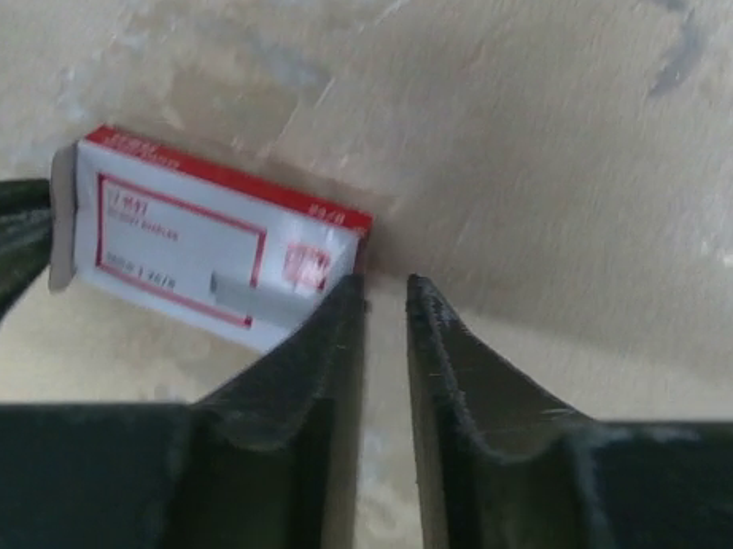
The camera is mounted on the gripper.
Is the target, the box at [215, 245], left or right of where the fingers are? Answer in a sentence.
The box at [215, 245] lies to the gripper's left.
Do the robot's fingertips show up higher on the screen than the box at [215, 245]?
No.
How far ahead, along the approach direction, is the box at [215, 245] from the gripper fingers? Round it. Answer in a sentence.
Along the gripper's pointing direction, the box at [215, 245] lies ahead of the fingertips by 2 cm.
